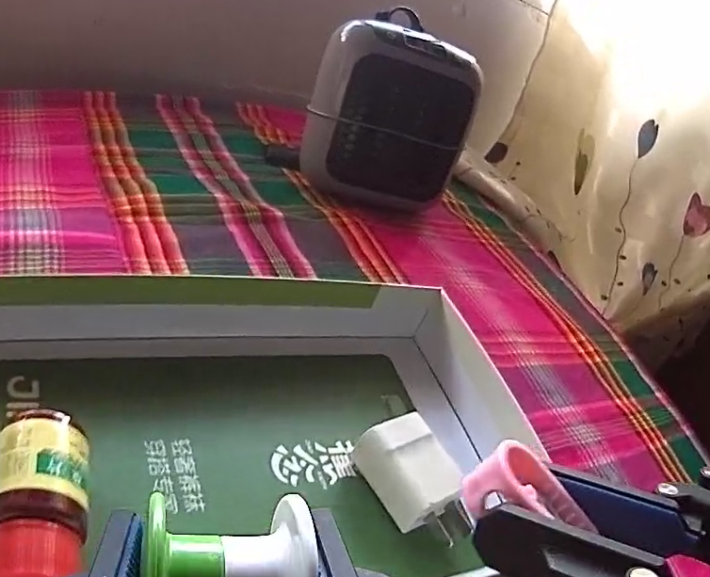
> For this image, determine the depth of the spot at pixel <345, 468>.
227 millimeters
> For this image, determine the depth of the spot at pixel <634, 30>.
553 millimeters
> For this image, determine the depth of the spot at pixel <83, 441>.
162 millimeters
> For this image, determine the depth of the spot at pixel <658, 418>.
369 millimeters
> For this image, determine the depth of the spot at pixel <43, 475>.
139 millimeters
